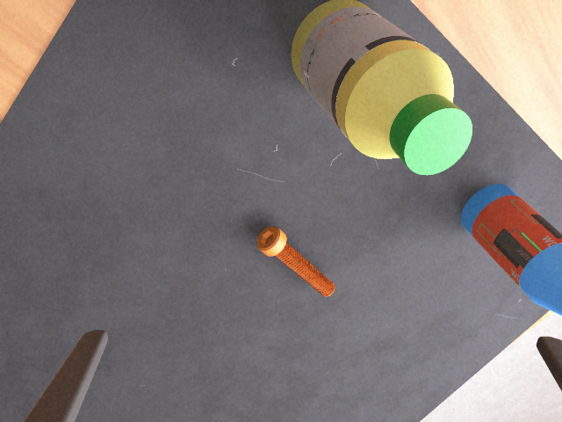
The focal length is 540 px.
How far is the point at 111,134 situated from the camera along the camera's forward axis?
11.22 inches

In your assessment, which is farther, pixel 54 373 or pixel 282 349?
pixel 282 349

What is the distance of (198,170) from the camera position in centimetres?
31.5

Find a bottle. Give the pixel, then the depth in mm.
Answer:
[380,87], 221 mm

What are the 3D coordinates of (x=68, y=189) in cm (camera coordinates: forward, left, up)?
(29.6, 11.6, 1.2)

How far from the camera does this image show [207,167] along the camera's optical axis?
0.315m

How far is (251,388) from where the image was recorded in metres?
0.455

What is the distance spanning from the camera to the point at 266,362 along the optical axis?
44.0 cm

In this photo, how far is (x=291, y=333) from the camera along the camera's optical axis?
0.428 metres

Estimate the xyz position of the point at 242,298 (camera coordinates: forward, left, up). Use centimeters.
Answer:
(38.8, 2.7, -6.3)

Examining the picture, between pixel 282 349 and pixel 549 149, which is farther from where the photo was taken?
pixel 282 349

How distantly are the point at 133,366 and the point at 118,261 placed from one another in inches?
3.99

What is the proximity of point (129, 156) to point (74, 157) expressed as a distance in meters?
0.028

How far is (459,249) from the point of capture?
1.413ft

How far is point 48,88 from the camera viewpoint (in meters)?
0.262

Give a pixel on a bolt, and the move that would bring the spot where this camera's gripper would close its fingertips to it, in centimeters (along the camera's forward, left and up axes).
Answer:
(293, 259), offset (23.5, 0.1, -0.3)

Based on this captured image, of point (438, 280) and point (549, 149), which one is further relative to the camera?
point (438, 280)

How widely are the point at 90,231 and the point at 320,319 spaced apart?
0.646ft

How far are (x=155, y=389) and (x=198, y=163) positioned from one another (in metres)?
0.202
